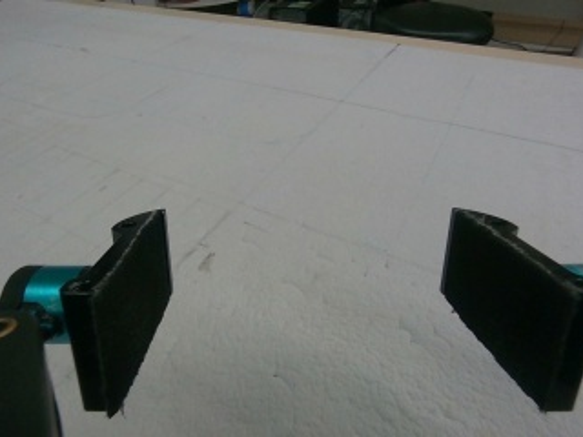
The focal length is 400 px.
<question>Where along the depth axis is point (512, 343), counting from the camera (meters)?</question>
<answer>I'd say 0.075 meters.</answer>
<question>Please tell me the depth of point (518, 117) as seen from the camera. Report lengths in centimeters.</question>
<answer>Approximately 25.2 centimeters.</answer>
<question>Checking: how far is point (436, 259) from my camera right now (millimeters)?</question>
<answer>Maybe 163 millimeters.</answer>
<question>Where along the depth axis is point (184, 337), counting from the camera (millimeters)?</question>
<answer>Its depth is about 137 millimeters.</answer>
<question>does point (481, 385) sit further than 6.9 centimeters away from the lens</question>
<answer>yes</answer>
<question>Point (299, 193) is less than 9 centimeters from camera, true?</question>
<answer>no</answer>
